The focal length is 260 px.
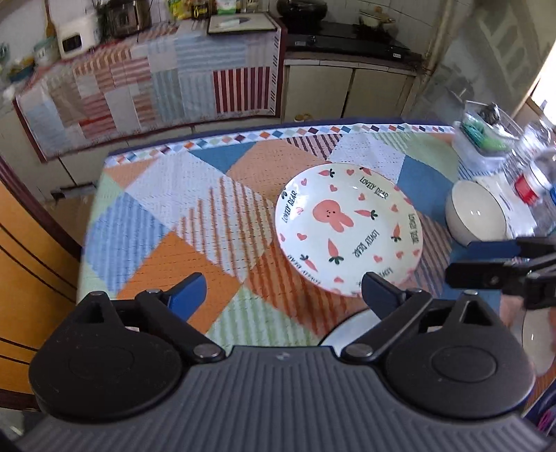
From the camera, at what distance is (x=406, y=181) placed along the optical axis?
0.404 metres

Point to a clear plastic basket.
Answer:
(487,132)

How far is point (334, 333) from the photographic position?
226 mm

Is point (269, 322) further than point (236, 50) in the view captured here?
No

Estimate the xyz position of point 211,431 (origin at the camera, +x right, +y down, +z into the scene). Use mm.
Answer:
(-13, 41, 36)

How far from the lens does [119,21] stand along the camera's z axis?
752 mm

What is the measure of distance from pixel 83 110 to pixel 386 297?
1340 mm

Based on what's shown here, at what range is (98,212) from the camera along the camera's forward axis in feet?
1.106

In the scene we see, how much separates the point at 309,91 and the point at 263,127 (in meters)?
0.816

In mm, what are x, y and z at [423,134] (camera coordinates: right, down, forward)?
(313, -179, 491)

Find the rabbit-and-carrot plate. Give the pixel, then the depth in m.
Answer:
(349, 229), 0.336 m

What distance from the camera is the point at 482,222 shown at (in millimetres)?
327

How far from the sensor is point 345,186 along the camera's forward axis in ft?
1.226

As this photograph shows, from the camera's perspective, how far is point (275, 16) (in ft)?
3.279

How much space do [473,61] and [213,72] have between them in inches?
41.39

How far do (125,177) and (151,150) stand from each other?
0.072m

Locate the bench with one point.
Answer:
(29,278)

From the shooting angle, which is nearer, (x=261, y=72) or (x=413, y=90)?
(x=261, y=72)

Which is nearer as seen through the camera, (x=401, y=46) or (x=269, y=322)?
(x=269, y=322)

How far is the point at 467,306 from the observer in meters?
0.073
